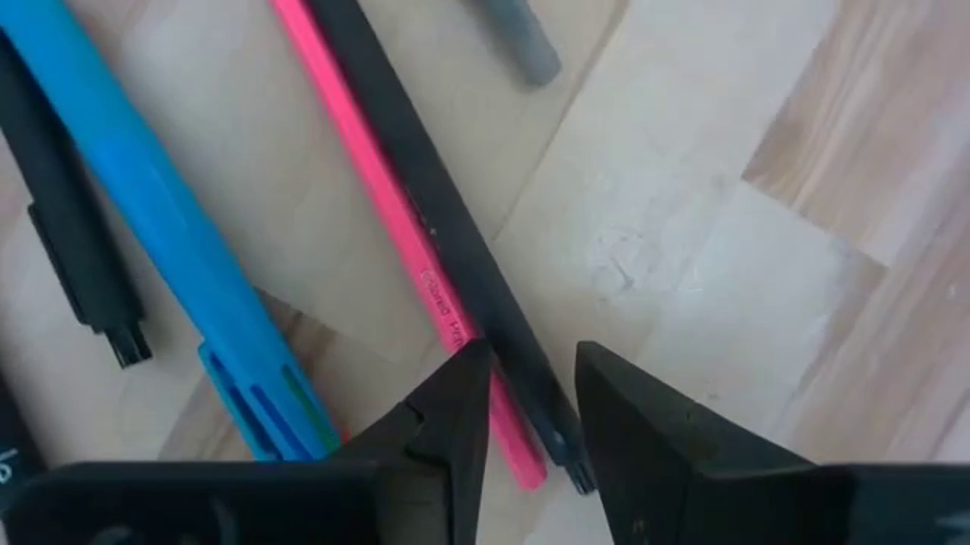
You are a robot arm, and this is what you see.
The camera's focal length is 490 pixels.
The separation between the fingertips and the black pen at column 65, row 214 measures 10.7cm.
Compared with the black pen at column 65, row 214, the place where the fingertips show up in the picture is lower.
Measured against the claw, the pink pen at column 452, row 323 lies left.
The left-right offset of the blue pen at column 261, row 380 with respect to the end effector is 6.0cm to the left.
